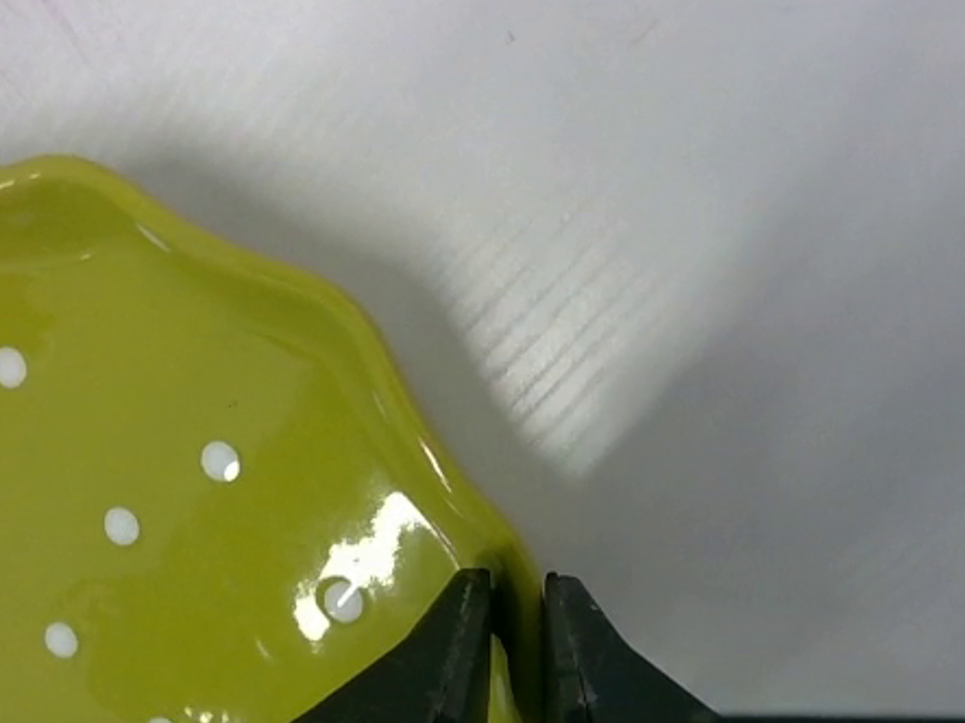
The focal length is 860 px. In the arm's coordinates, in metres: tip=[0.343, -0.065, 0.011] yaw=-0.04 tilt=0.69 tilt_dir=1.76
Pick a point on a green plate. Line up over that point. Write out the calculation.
Green plate: pixel (144, 486)
Spot straight below the gripper: (517, 591)
Error right in the image: about -0.070 m
Error up in the image: about 0.017 m
Image right, in the arm's axes = (cos(yaw), sin(yaw)) = (cos(-0.04), sin(-0.04)) = (0.999, -0.040)
Image up, in the arm's axes = (-sin(yaw), cos(yaw)) = (0.040, 0.999)
Move = error right * image right + error up * image up = -0.070 * (0.999, -0.040) + 0.017 * (0.040, 0.999) = (-0.069, 0.020) m
Goal = tip + move = (0.343, -0.065) + (-0.069, 0.020) = (0.274, -0.045) m
Distance to move = sqrt((-0.069)^2 + 0.020^2) = 0.072 m
Lined up before moving (within 0.02 m)? 0.072 >= 0.02, so no
